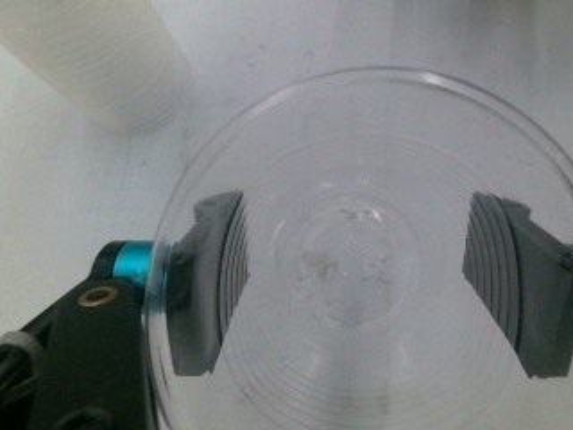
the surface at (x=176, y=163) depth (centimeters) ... 24.2
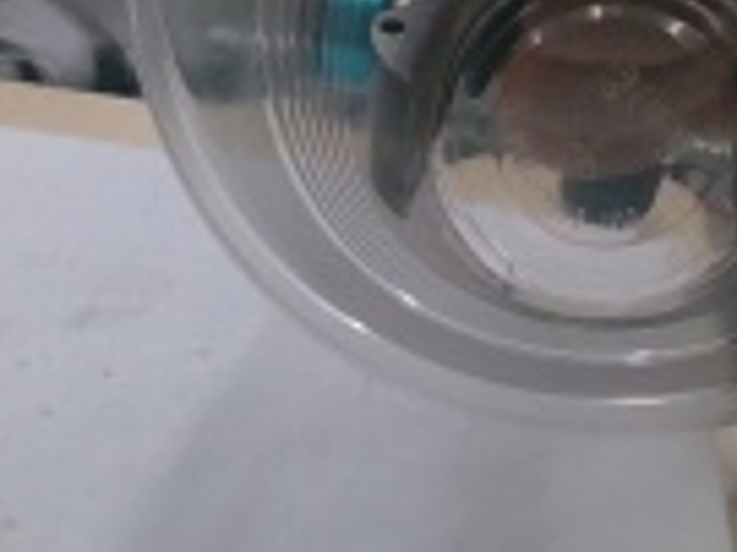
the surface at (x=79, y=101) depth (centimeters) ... 65.1
